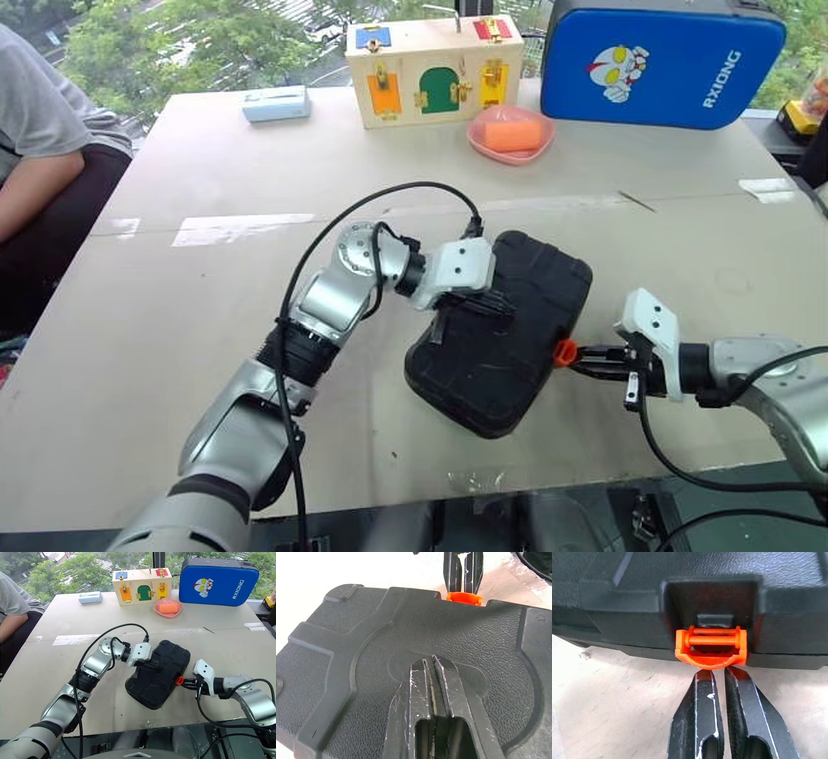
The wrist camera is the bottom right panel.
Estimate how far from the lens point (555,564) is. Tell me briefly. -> Roughly 0.099 m.
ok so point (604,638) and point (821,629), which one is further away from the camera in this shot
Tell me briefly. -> Point (604,638), I'd say.
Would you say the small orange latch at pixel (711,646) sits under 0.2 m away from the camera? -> yes
